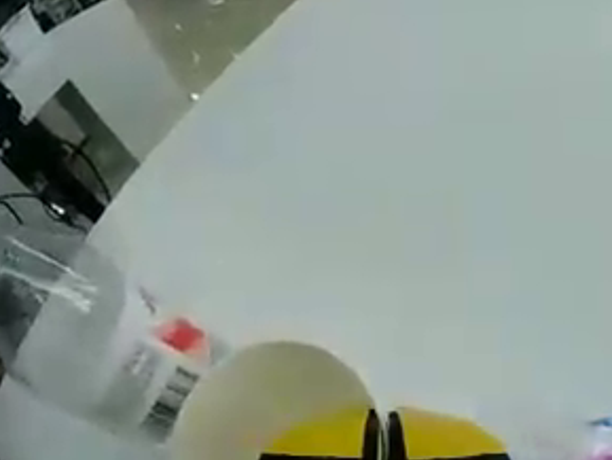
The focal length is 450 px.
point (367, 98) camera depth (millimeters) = 330
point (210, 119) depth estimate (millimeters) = 418
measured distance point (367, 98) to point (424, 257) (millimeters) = 156
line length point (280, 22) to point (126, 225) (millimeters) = 302
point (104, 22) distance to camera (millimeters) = 1536
